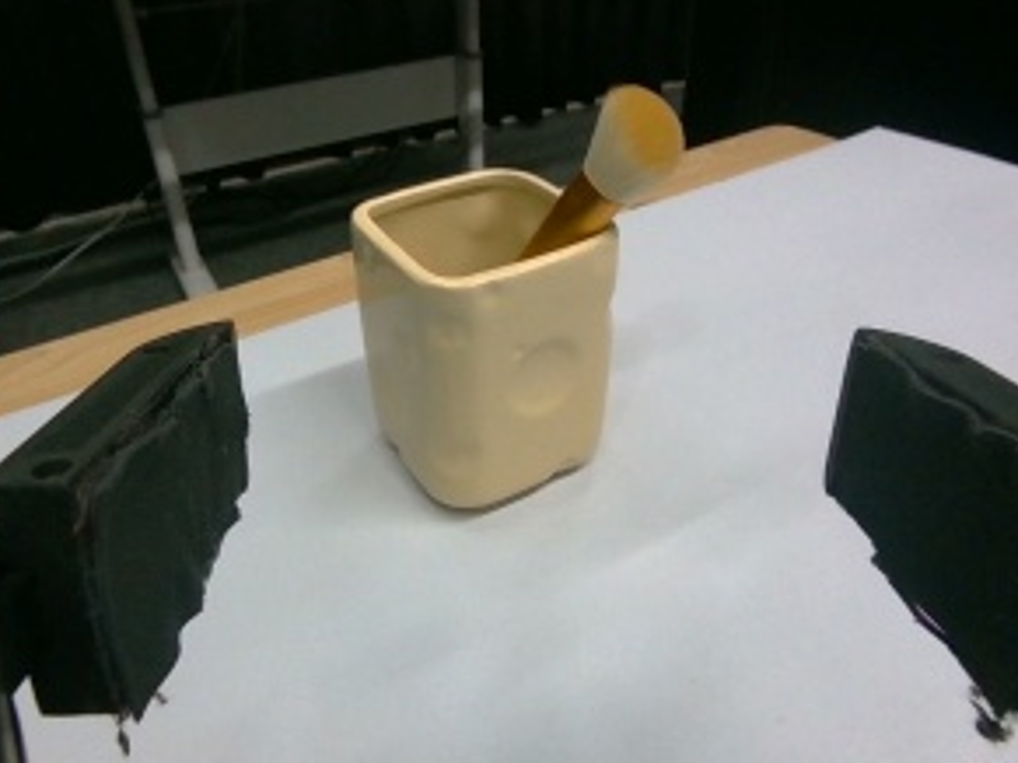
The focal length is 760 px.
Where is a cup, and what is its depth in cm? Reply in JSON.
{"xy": [488, 327], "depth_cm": 25.6}
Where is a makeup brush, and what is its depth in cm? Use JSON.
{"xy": [634, 148], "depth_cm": 24.7}
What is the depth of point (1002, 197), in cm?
54.2
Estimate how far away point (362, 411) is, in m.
0.369
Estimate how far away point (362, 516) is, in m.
0.313
